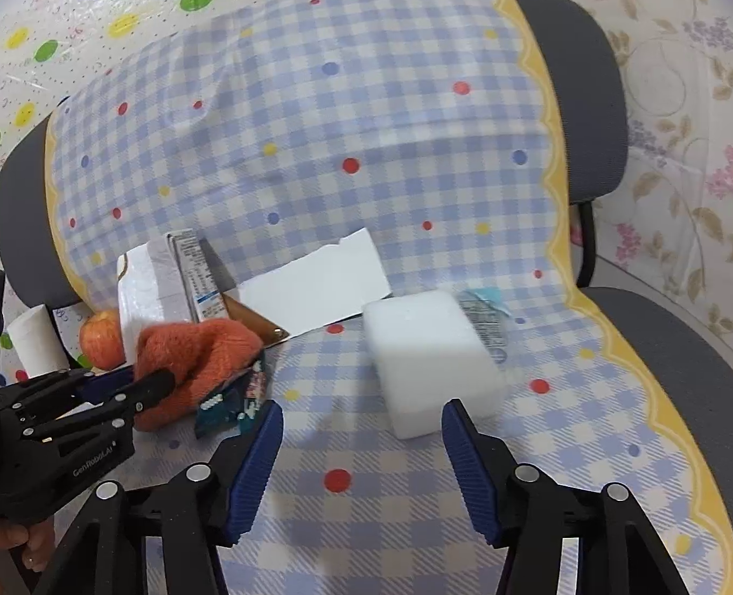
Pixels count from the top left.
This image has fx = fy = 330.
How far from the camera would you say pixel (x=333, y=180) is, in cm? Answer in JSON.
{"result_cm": 28.7}
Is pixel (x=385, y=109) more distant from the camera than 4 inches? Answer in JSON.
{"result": true}
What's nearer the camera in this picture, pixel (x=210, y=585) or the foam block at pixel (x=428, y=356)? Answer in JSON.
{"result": "pixel (x=210, y=585)"}
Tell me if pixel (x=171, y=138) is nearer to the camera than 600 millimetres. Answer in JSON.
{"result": true}
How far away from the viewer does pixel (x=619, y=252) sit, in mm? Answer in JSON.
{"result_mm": 391}
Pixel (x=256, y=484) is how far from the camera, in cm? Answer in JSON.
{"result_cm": 7.8}
